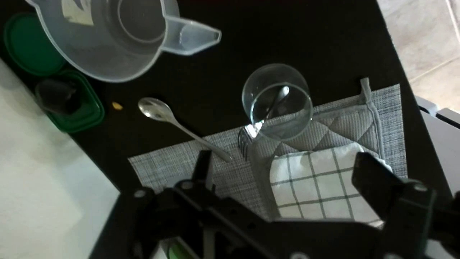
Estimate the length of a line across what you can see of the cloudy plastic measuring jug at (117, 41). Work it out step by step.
Actual size ≈ 18.6 cm
Edges: (50, 41), (219, 41)
Apparent size = 219 − 50 = 169 px
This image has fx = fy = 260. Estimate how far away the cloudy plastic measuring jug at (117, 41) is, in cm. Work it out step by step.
Distance = focal length × actual size ÷ apparent size = 260 × 18.6 ÷ 169 = 28.6 cm
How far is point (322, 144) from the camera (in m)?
0.413
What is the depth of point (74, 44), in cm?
29.0
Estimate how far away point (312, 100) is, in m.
0.399
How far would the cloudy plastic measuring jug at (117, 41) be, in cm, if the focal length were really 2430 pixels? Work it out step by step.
Distance = focal length × actual size ÷ apparent size = 2430 × 18.6 ÷ 169 = 267.4 cm
